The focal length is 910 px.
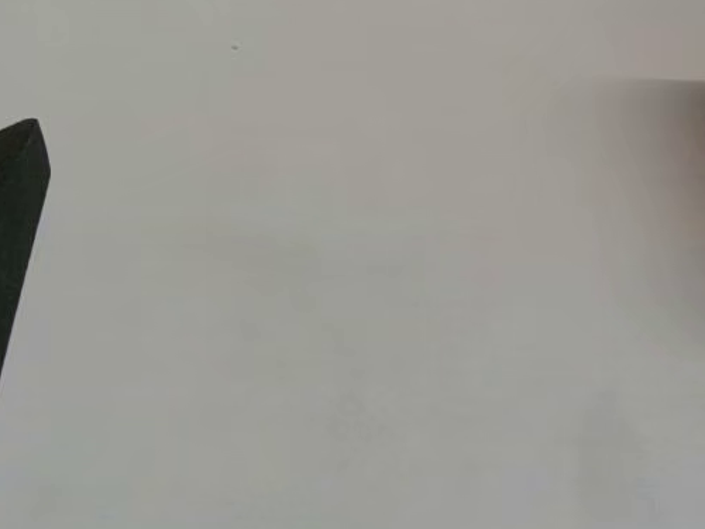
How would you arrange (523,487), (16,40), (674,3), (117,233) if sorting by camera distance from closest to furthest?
1. (523,487)
2. (117,233)
3. (16,40)
4. (674,3)

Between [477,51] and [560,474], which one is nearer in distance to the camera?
[560,474]

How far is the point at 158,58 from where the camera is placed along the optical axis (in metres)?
0.505

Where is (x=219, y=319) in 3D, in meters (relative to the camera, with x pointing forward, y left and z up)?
(0.376, 0.055, -0.022)

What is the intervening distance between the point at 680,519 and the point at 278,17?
36.1 centimetres

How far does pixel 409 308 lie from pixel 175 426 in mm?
110

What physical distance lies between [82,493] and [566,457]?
0.173m

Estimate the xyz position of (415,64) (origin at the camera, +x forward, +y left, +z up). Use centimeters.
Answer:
(52.1, -3.6, 11.7)

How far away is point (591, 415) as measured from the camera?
0.357m

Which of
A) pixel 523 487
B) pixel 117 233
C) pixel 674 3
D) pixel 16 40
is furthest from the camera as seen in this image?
pixel 674 3

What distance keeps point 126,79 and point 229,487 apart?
25.5 centimetres

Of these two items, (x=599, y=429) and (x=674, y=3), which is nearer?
(x=599, y=429)

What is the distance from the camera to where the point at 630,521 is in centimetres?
32.6

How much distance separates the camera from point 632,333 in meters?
0.388

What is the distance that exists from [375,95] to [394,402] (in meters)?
0.205

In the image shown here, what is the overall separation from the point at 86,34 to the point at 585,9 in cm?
31.6

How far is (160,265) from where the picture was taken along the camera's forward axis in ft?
1.293

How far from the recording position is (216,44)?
1.703 ft

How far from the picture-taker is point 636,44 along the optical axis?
0.556m

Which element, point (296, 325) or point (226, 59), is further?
point (226, 59)

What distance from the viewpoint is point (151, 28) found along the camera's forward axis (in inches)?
20.72

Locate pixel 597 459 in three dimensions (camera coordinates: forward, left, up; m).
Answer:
(0.343, -0.090, -0.071)

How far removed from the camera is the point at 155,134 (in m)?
0.457
